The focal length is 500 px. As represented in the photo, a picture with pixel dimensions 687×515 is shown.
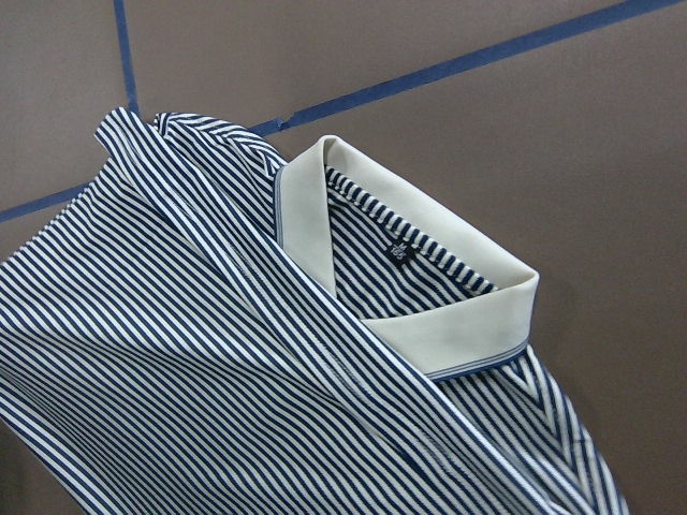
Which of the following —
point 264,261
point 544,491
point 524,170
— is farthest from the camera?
point 264,261

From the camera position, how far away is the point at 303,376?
0.30 m

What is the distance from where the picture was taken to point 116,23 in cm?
40.2

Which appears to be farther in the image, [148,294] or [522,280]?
[148,294]

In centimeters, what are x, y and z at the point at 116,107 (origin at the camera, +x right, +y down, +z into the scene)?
(-18.2, -11.8, 39.6)

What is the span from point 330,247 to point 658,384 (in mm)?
193

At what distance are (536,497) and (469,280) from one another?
0.382 feet

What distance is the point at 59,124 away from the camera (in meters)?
0.42

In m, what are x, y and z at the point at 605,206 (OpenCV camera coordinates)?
(0.143, -0.027, 0.271)

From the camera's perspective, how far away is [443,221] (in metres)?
0.28

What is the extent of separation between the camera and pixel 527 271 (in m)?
0.26

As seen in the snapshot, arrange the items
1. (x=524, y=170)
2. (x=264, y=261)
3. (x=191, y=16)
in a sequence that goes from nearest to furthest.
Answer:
(x=524, y=170) < (x=264, y=261) < (x=191, y=16)

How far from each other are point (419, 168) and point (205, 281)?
15.7cm

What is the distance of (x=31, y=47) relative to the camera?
439 mm

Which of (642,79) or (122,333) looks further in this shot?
(122,333)

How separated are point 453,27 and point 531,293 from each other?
0.17 m

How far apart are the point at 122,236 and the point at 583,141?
30.7 centimetres

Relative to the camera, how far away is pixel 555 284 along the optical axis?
27.8 cm

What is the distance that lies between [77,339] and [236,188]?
160 millimetres

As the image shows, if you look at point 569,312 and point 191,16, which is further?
point 191,16

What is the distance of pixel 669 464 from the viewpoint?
255mm

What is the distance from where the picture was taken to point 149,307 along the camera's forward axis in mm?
341

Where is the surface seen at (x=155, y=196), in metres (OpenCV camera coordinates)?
(-0.132, -0.041, 0.346)
